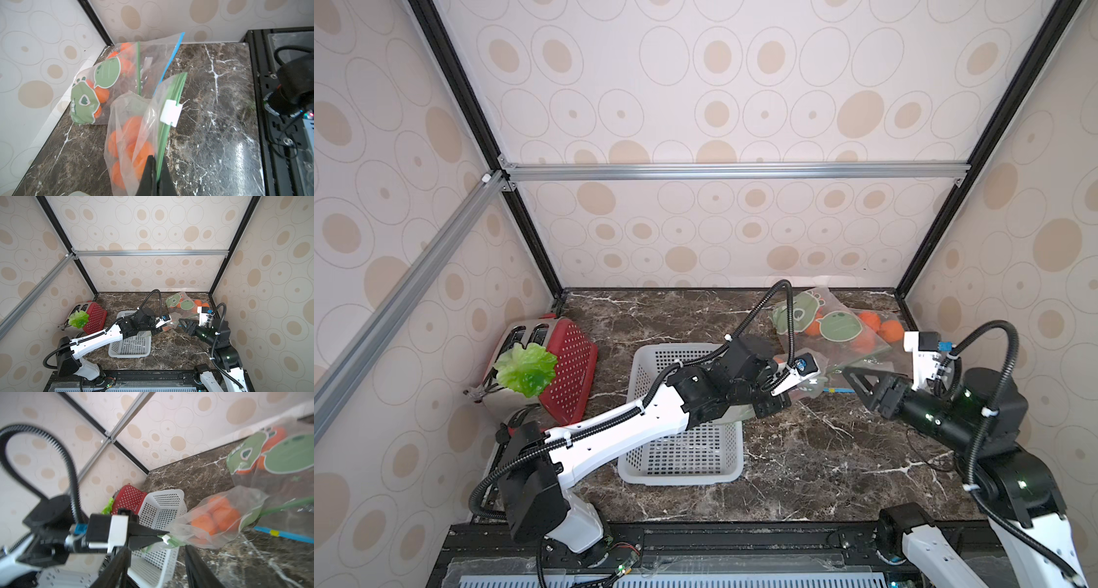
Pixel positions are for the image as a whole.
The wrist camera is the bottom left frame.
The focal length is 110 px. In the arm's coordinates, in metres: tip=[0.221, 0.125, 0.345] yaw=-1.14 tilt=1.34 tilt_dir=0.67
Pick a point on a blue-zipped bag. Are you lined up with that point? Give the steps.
Blue-zipped bag: at (280, 533)
Going straight down, the gripper lands at: (254, 587)
Error right in the picture: about 0.104 m
Error up in the picture: about 0.080 m
Picture right, in the arm's axes = (cos(yaw), sin(yaw)) = (cos(-1.14), sin(-1.14)) = (0.418, -0.909)
Picture up, in the arm's axes = (-sin(yaw), cos(yaw)) = (0.909, 0.418)
Move = error right * picture right + error up * picture up = 0.104 * (0.418, -0.909) + 0.080 * (0.909, 0.418) = (0.116, -0.061) m
New position = tip + move = (0.221, 0.125) + (0.116, -0.061) = (0.337, 0.064) m
Distance to move = sqrt(0.116^2 + (-0.061)^2) = 0.131 m
Lined up (within 0.02 m)? 0.131 >= 0.02, so no
